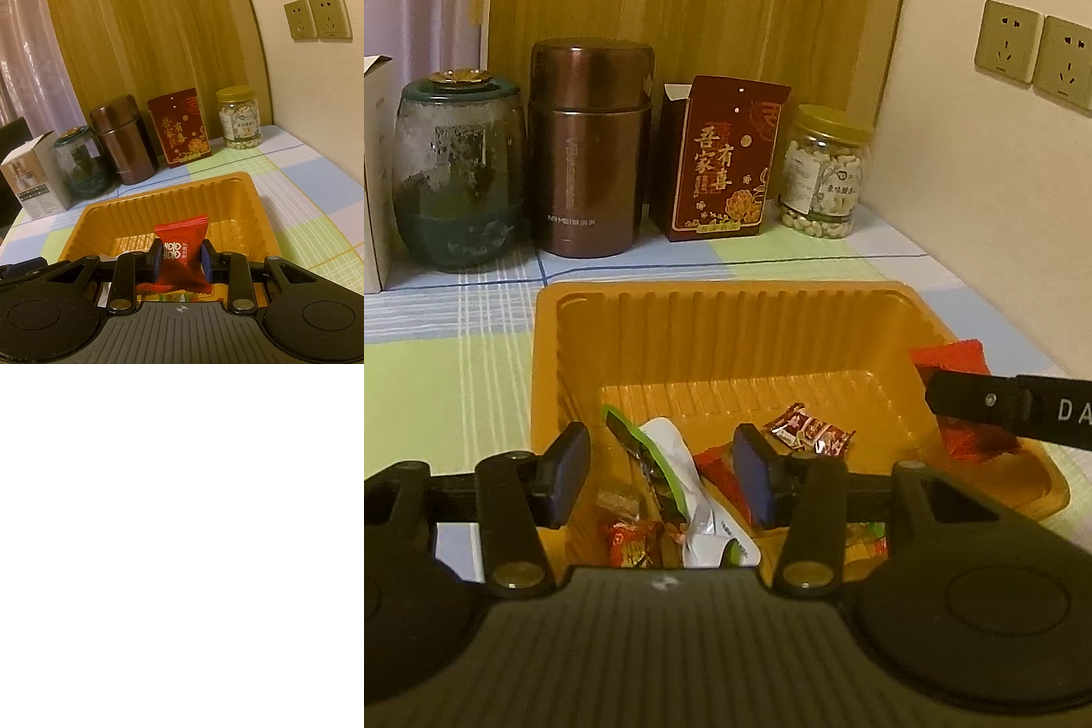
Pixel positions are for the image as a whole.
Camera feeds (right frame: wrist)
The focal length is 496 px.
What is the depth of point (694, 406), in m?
0.313
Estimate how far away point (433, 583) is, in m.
0.054
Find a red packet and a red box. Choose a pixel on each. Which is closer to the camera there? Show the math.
Red packet: at (952, 358), depth ≈ 19.5 cm
Red box: at (724, 160), depth ≈ 45.6 cm
Compare the depths: 19.5 < 45.6
Closer to the camera: red packet
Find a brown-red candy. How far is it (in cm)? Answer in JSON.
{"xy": [809, 429], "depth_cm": 28.4}
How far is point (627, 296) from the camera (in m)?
0.300
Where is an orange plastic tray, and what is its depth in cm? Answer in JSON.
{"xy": [730, 296], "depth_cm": 31.2}
